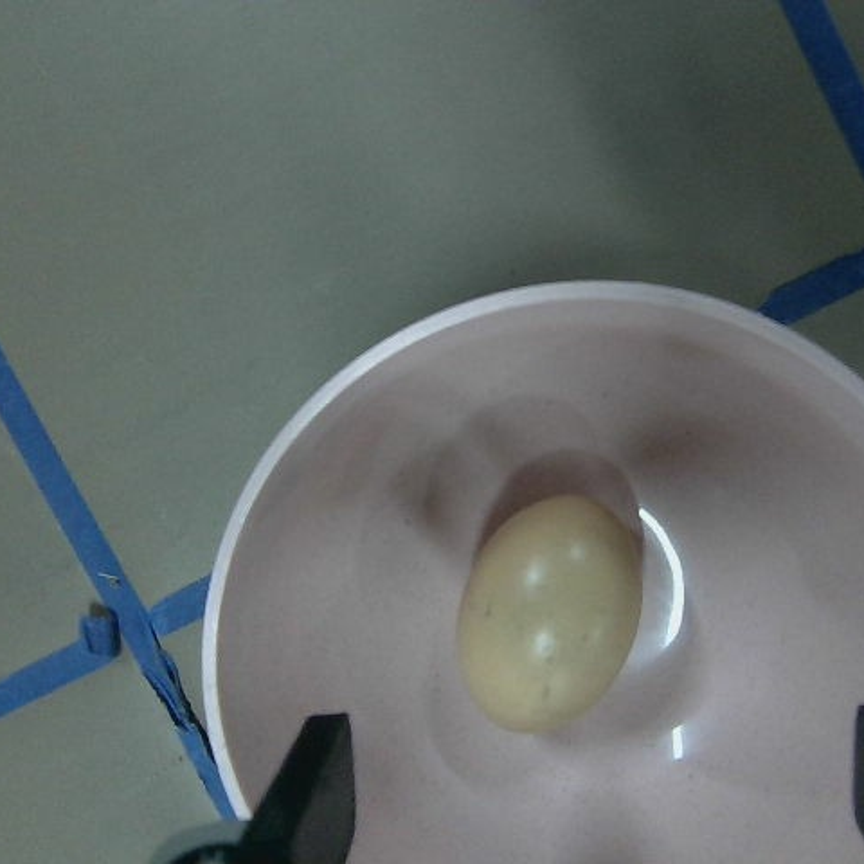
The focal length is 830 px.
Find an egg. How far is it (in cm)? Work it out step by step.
Location: (553, 594)
Endpoints: (508, 727), (590, 500)
Size in the image = √((590 − 508)² + (727 − 500)²) = 241 px
True size ≈ 5.5 cm
Depth = focal length × true size ÷ size in the image = 830 × 5.5 ÷ 241 = 18.9 cm
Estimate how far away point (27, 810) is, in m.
0.239
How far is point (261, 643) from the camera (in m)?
0.172
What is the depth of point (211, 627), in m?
0.158
